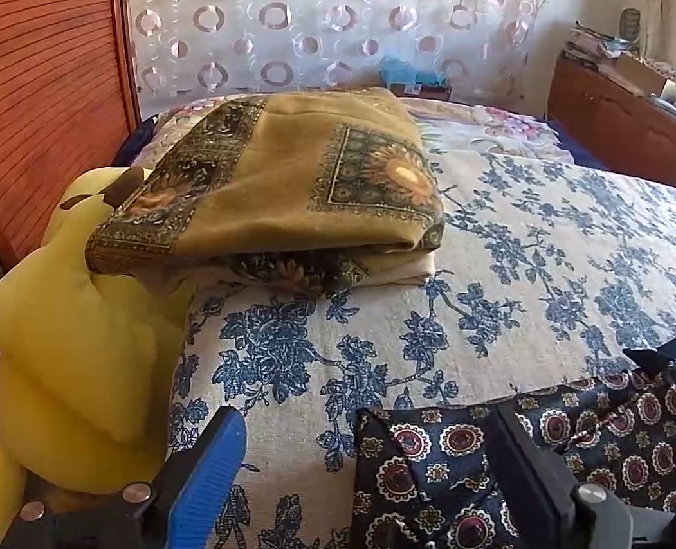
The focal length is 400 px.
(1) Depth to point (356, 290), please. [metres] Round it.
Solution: About 0.22 m
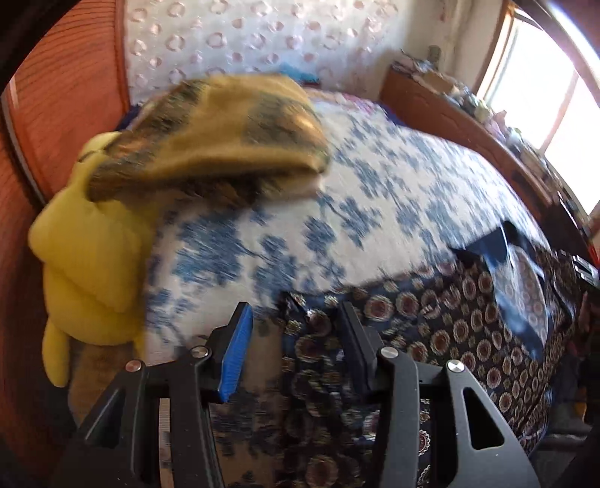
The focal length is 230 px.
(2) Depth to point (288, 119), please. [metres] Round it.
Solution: About 0.16 m
